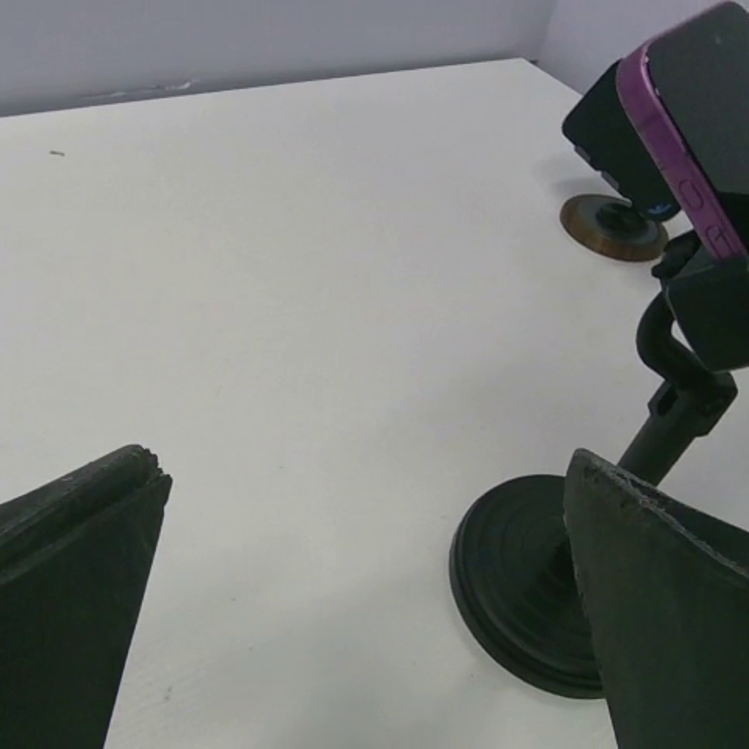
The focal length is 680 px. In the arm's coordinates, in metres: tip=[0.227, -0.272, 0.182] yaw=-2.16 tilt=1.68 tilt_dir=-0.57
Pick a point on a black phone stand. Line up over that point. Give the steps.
Black phone stand: pixel (724, 297)
Spot straight below the gripper: (306, 731)
Offset right in the picture ≈ 0.078 m
Offset up in the picture ≈ 0.028 m
Picture right, in the arm's axes = (cos(yaw), sin(yaw)) = (cos(-2.16), sin(-2.16)) = (-0.556, -0.831)
Picture up, in the arm's axes = (-sin(yaw), cos(yaw)) = (0.831, -0.556)
Move = offset right × picture right + offset up × picture up = 0.078 × (-0.556, -0.831) + 0.028 × (0.831, -0.556) = (-0.020, -0.080) m
Target = tip + move = (0.227, -0.272) + (-0.020, -0.080) = (0.207, -0.352) m
Distance to move = √((-0.020)² + (-0.080)²) = 0.082 m
Already lined up (within 0.02 m)? 0.082 ≥ 0.02, so no
